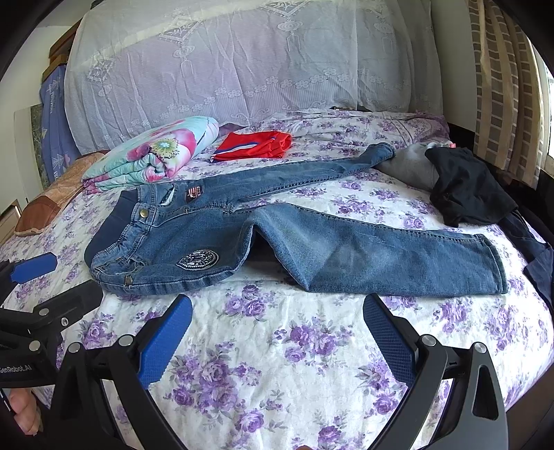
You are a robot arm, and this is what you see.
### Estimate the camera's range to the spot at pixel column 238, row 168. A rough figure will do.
Close to 21 in.

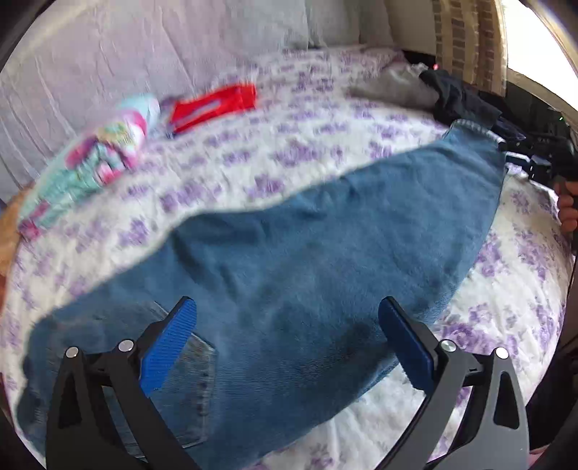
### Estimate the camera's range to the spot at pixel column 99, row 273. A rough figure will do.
Close to 7 in.

